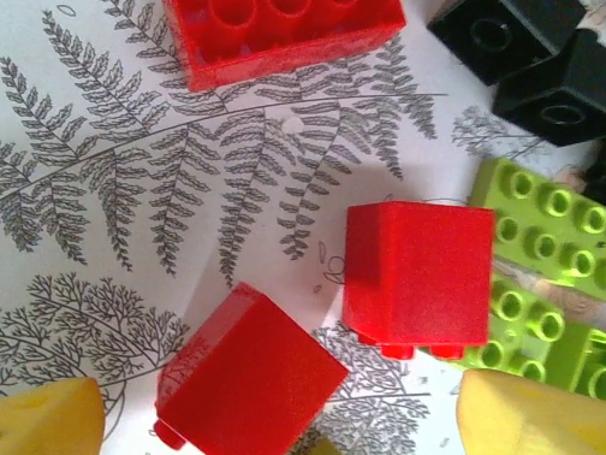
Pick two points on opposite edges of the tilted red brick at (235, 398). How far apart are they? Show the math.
Actual size ≈ 3.6 cm
Edge pixels: (194, 446), (299, 326)
Size in the image = √((299 - 194)² + (446 - 326)²) = 159 px
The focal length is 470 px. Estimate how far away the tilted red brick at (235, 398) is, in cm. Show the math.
Distance = focal length · actual size / size in the image = 470 · 3.6 / 159 = 10.6 cm
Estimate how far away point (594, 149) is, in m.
0.18
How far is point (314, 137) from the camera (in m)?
0.15
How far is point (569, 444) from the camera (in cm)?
6.3
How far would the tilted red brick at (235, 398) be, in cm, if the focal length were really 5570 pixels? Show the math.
Distance = focal length · actual size / size in the image = 5570 · 3.6 / 159 = 126.1 cm
